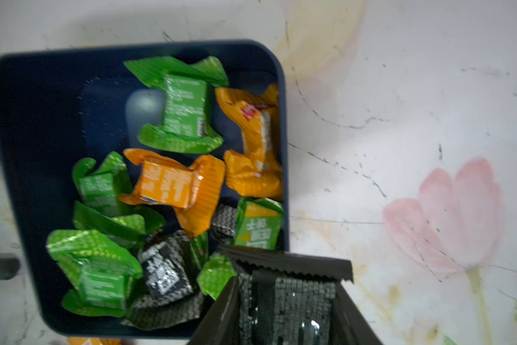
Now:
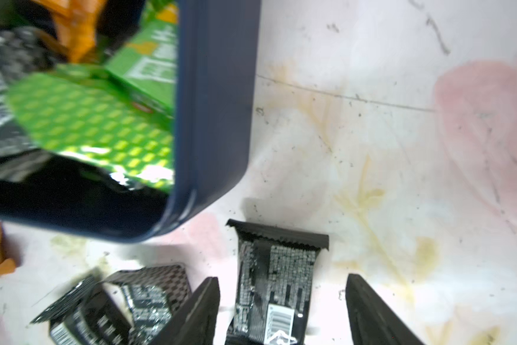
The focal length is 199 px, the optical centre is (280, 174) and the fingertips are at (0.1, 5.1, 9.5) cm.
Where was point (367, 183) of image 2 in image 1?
[357, 262]
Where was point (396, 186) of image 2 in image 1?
[372, 262]
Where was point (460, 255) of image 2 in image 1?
[411, 290]
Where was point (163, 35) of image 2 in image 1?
[251, 226]
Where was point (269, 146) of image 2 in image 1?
[301, 251]
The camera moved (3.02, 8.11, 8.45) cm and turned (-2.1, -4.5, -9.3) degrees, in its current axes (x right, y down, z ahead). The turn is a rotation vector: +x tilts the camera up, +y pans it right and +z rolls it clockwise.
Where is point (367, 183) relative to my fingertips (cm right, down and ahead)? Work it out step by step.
Same point in image 1: (357, 262)
Lens distortion: small, but non-square pixels can throw off triangulation
Estimated depth ~ 10.6 cm
Right of the camera = (x - centre x) * depth / focal length = (367 - 280) * 10.6 / 199 = 4.6 cm
Down from the camera = (y - centre y) * depth / focal length = (183 - 174) * 10.6 / 199 = 0.5 cm
Offset = (right, down, depth) - fingertips = (4.6, 0.5, 10.6) - (0.1, 5.1, 9.5) = (4.5, -4.6, 1.1) cm
Between the fingers? no
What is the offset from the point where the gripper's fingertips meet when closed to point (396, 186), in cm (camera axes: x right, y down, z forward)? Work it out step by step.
Same point in image 1: (372, 262)
Lens distortion: small, but non-square pixels can throw off triangulation
Estimated depth ~ 10.4 cm
Right of the camera = (x - centre x) * depth / focal length = (396 - 280) * 10.4 / 199 = 6.1 cm
Down from the camera = (y - centre y) * depth / focal length = (186 - 174) * 10.4 / 199 = 0.6 cm
Offset = (right, down, depth) - fingertips = (6.1, 0.6, 10.4) - (0.1, 5.1, 9.5) = (6.0, -4.5, 0.9) cm
Between the fingers? no
